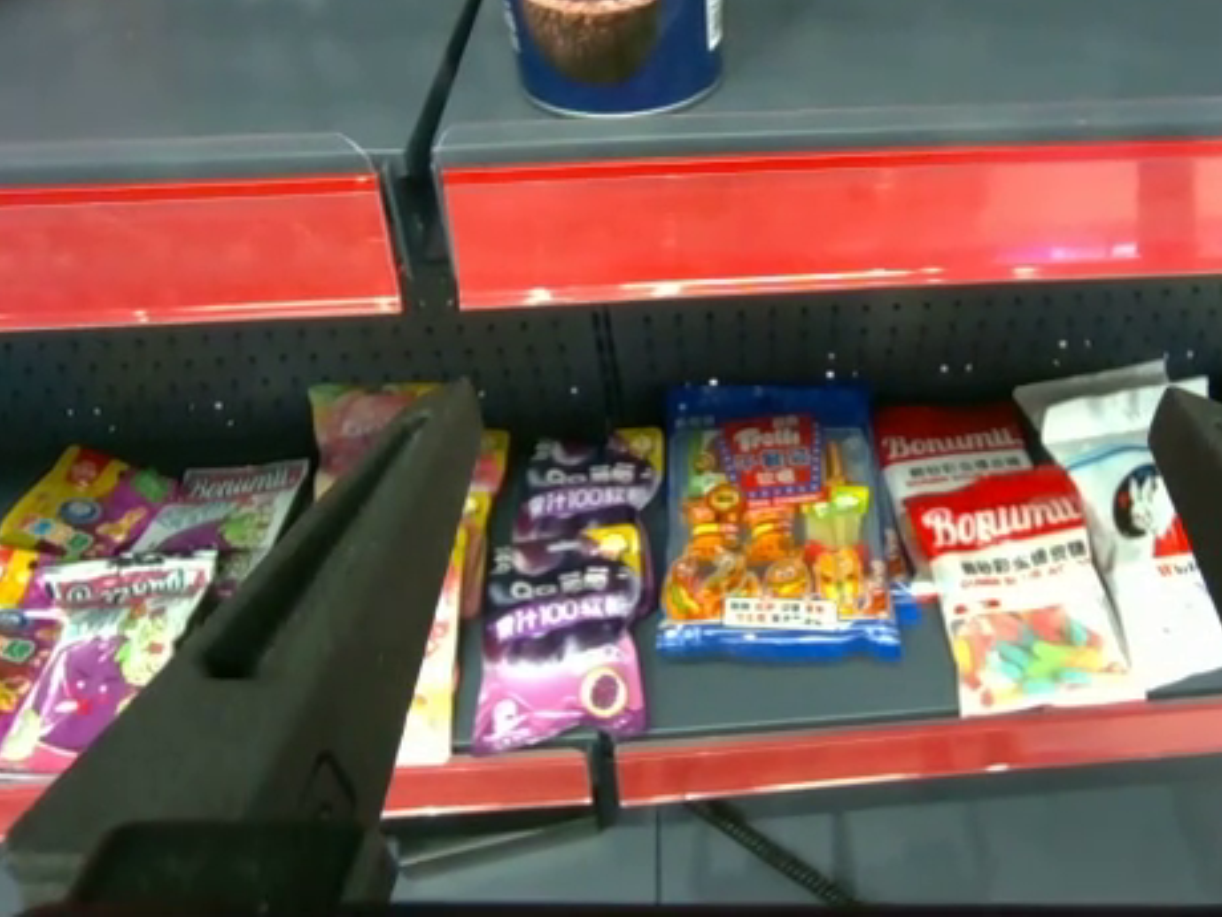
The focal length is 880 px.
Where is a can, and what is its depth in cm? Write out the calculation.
Pixel: (612, 17)
Endpoints: (511, 38), (721, 38)
Size in pixels = 721 - 511 = 210 px
True size ≈ 6.1 cm
Depth = focal length * true size / size in pixels = 880 * 6.1 / 210 = 25.6 cm
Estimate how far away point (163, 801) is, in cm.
6.9
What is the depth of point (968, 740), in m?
0.562
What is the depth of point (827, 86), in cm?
27.1
